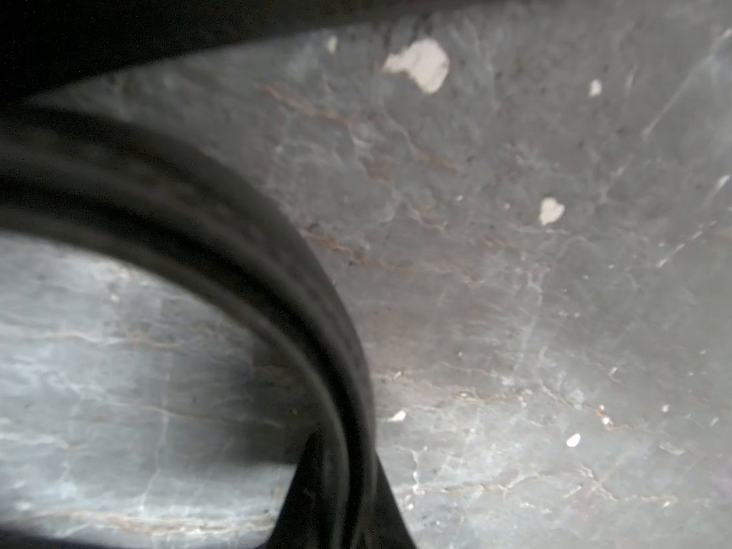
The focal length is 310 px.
The camera's distance to the spot at (x=602, y=175) comes out to 8.6 cm.
The camera's distance to the spot at (x=437, y=183) comes out to 7.1 cm.
The camera's distance to the spot at (x=169, y=398) comes out to 6.9 cm.
The camera's distance to the spot at (x=549, y=121) comes out to 7.4 cm.
The camera's distance to the spot at (x=691, y=48) comes out to 7.9 cm.
The camera's distance to the spot at (x=385, y=131) comes out to 6.3 cm.
